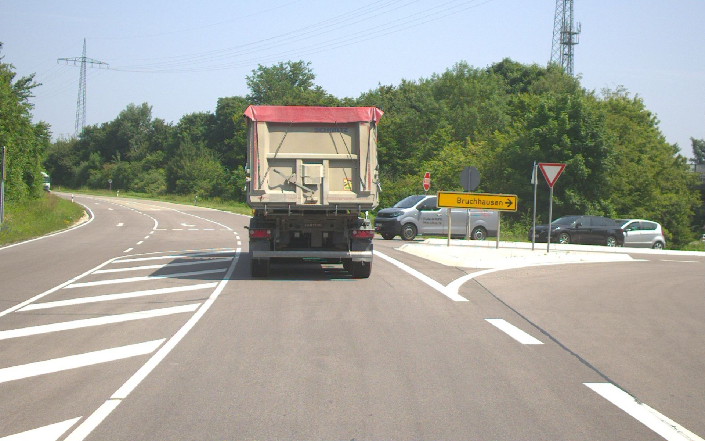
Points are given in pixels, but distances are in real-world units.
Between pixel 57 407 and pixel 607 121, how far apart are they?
198ft

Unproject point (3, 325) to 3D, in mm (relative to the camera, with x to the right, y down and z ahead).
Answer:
(-4139, 1299, 15038)

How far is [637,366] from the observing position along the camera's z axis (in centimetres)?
1207

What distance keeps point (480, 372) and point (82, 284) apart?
1224 centimetres

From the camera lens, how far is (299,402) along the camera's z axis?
31.4 ft

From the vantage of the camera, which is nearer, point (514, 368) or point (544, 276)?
point (514, 368)

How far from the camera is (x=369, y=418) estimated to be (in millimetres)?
8899

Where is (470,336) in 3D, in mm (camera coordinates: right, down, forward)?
(1388, 1383, 14500)

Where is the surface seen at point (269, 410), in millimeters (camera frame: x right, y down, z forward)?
(-584, 1404, 9142)

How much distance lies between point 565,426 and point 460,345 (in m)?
4.75

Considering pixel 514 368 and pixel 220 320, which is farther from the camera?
pixel 220 320

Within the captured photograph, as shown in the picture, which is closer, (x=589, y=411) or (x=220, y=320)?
(x=589, y=411)

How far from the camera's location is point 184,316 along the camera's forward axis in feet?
54.6

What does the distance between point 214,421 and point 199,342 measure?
481 centimetres

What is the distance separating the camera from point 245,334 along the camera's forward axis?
47.5ft

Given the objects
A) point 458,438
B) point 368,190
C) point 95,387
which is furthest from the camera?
point 368,190

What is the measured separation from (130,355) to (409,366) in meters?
2.76

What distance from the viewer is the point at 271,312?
17347 mm

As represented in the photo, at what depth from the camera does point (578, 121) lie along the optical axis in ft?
217

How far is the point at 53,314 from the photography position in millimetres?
16489

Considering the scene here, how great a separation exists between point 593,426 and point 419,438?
131 centimetres

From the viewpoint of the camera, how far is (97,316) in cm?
1636

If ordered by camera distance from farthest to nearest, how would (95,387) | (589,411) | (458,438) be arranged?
(95,387), (589,411), (458,438)
